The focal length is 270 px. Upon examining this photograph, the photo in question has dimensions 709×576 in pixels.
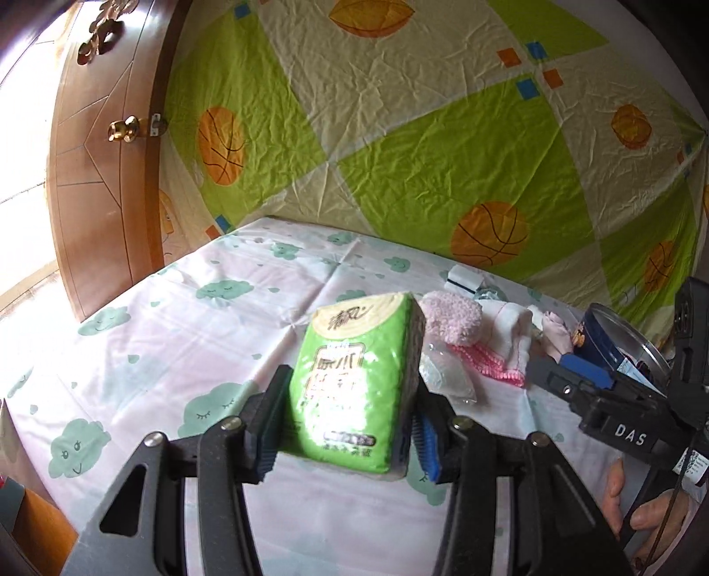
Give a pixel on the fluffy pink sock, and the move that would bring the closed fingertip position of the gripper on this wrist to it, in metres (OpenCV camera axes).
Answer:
(452, 318), offset (0.097, -0.020, 0.104)

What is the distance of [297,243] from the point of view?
43.9cm

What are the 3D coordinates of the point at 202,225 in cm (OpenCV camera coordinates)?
(-36.2, -19.4, 59.2)

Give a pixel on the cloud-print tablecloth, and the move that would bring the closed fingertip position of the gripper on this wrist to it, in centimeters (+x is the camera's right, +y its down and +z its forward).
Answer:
[177,318], offset (-16.7, -1.9, 10.1)

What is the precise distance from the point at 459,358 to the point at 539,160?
38.8cm

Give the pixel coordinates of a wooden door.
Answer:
[102, 177]

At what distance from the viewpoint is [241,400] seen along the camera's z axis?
175 mm

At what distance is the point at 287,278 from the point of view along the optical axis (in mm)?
335

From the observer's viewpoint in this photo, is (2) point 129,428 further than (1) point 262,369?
No

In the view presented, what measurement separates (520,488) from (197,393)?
0.656 ft

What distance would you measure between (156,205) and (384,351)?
67.1cm

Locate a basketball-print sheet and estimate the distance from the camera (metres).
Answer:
[443,154], 0.380 metres

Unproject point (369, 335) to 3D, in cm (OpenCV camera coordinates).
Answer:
(0.8, 1.2, 9.6)

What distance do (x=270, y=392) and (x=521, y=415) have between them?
0.765 ft

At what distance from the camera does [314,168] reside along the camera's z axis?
1.451 ft

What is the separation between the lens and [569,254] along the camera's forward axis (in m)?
0.42

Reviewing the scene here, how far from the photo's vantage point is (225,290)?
287 mm

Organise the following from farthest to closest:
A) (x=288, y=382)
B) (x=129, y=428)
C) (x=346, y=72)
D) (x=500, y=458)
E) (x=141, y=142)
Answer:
(x=141, y=142) > (x=346, y=72) > (x=129, y=428) > (x=288, y=382) > (x=500, y=458)

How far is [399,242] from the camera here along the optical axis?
19.86 inches

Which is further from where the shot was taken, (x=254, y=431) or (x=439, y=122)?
(x=439, y=122)

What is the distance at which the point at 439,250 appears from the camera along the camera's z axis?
48.8cm
